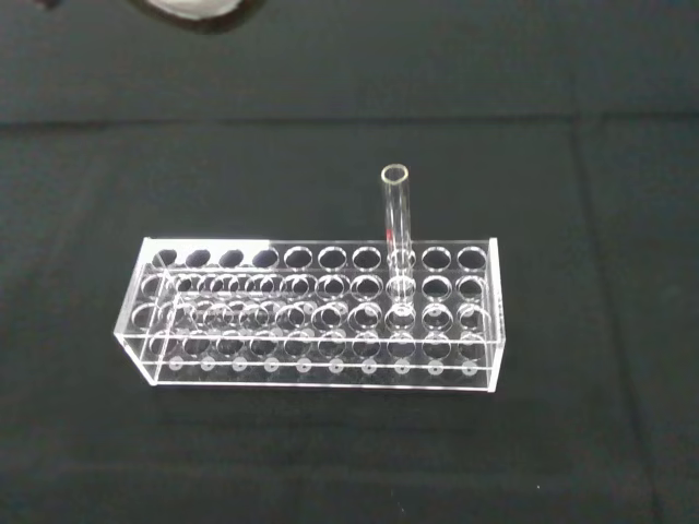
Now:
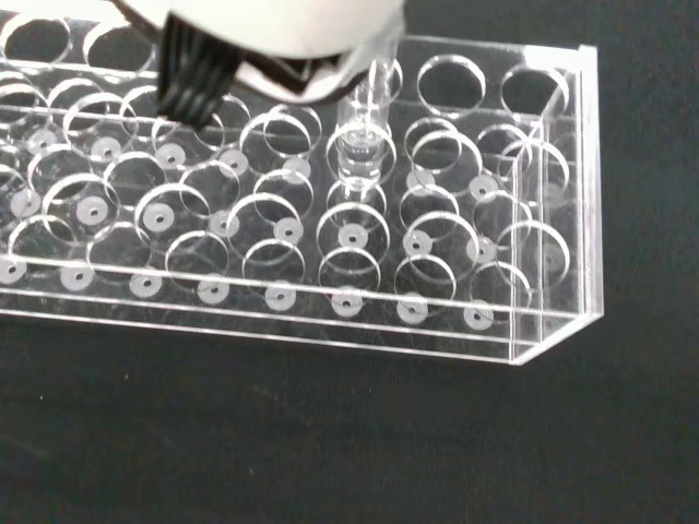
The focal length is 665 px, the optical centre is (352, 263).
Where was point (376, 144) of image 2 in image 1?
[409, 288]
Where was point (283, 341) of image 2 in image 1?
[372, 388]
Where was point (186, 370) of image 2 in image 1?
[326, 405]
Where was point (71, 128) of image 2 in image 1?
[261, 299]
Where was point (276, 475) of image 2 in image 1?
[376, 450]
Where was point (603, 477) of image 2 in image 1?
[541, 440]
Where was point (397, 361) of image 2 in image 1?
[430, 393]
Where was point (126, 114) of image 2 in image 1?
[286, 290]
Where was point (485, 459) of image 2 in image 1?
[480, 435]
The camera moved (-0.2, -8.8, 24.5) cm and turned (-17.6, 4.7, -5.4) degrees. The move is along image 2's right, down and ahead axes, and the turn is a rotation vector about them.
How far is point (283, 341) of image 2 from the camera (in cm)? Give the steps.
Match in image 1: (372, 388)
Lens distortion: small
Without the rotation = (372, 388) rotated by (17.6, -4.7, 5.4) degrees = (315, 181)
Parallax in y = 181 - 341 = -160 px
Pixels from centre = 181 - 263 = -82 px
Depth = (focal length × move down - pixels from centre × move ahead) / parallax = (665 × (-8.8) - (-82) × 24.5) / (-160) = (-5852 - (-2009)) / (-160) = -3843 / (-160) = 24.0 cm
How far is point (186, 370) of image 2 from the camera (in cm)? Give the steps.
Match in image 1: (326, 405)
Lens distortion: small
Without the rotation = (326, 405) rotated by (17.6, -4.7, 5.4) degrees = (268, 193)
Parallax in y = 193 - 370 = -177 px
Pixels from centre = 193 - 263 = -70 px
Depth = (focal length × move down - pixels from centre × move ahead) / parallax = (665 × (-8.8) - (-70) × 24.5) / (-177) = (-5852 - (-1715)) / (-177) = -4137 / (-177) = 23.4 cm
